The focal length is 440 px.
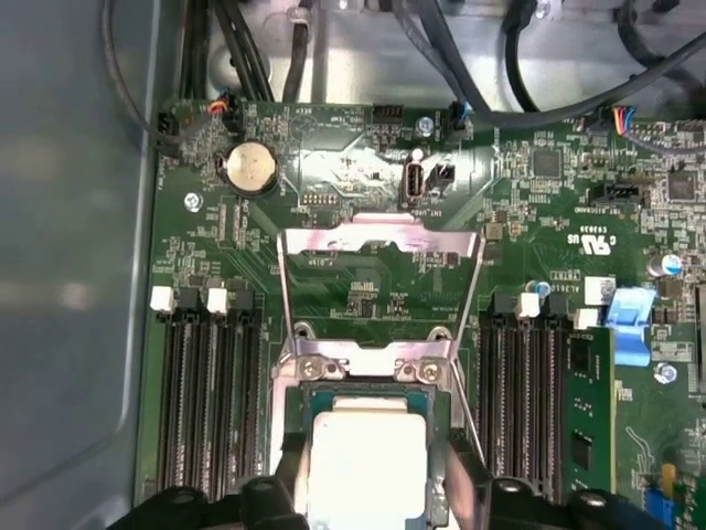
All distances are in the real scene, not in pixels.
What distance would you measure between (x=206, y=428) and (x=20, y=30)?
138 mm

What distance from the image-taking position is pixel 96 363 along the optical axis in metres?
0.146

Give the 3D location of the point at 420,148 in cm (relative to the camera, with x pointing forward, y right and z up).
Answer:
(18.2, 2.9, 5.0)

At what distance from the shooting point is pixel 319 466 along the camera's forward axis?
0.520 ft

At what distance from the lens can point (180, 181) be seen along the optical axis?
0.179 metres

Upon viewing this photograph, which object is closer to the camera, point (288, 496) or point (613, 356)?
point (288, 496)

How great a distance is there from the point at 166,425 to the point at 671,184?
0.229 meters

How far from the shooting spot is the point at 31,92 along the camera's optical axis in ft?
0.360

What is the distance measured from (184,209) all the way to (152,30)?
7.3cm

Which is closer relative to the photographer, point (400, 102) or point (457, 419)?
point (457, 419)

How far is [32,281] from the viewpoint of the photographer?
0.114 m

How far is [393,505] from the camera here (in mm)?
159

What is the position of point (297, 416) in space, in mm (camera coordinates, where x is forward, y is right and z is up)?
(170, -21, -57)

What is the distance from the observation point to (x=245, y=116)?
183 mm

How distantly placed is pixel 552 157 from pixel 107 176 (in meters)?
0.172

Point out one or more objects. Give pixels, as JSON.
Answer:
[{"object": "cpu cover", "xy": [380, 241]}]

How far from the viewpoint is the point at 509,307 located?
0.526ft

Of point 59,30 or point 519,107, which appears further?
point 519,107
